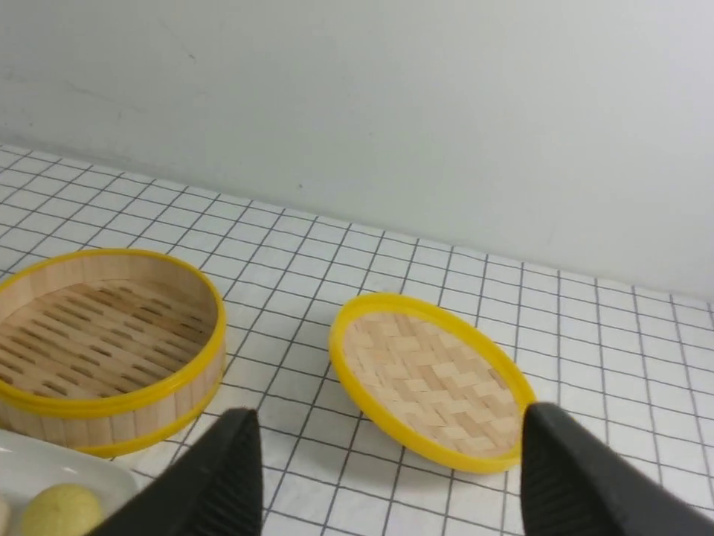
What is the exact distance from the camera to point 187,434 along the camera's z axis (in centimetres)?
61.1

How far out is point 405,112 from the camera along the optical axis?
82.9cm

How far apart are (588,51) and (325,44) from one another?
29.9cm

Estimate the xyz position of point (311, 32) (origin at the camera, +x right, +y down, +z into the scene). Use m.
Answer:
(-0.054, -0.278, 0.805)

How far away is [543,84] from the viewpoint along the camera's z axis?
769mm

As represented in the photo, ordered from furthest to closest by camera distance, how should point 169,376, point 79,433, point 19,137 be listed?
point 19,137 > point 169,376 > point 79,433

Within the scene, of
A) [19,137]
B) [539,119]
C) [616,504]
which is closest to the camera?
[616,504]

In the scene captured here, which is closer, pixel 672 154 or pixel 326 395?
pixel 326 395

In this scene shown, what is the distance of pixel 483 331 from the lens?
30.48 inches

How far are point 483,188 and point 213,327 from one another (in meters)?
0.39

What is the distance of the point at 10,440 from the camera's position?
0.56 meters

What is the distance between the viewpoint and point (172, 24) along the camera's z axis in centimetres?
84.6

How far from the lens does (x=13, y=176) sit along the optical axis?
0.95m

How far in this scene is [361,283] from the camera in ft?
2.72

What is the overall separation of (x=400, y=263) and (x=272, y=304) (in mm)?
187

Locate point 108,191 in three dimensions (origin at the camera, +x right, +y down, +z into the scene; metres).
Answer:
(-0.343, -0.105, 0.938)

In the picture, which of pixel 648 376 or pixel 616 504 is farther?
pixel 648 376

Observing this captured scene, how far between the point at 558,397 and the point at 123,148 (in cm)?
67.9

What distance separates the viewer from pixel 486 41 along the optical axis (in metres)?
0.76

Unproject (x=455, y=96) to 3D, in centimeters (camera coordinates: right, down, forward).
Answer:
(11.7, -20.3, 80.2)

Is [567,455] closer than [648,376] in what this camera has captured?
Yes

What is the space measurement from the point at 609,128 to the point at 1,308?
673mm

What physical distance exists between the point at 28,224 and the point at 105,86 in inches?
8.43
